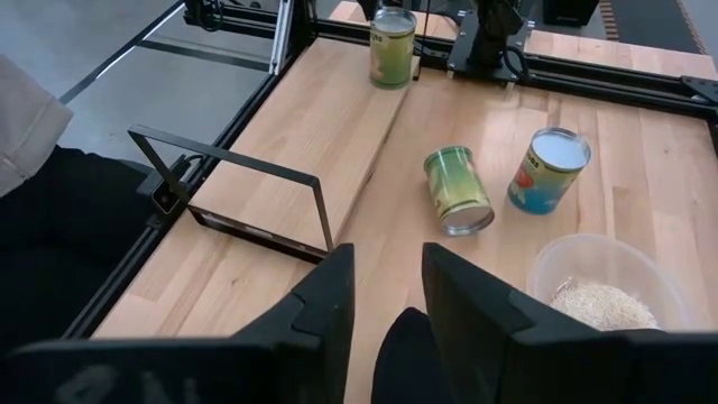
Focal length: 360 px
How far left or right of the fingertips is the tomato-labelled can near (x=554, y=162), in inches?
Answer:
8.5 inches to the right
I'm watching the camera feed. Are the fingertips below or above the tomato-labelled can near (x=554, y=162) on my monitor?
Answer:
below
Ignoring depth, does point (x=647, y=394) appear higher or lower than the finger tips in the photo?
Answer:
lower
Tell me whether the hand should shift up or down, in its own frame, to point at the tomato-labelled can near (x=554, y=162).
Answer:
down
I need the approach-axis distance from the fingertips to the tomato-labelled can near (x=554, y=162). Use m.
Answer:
0.311 metres
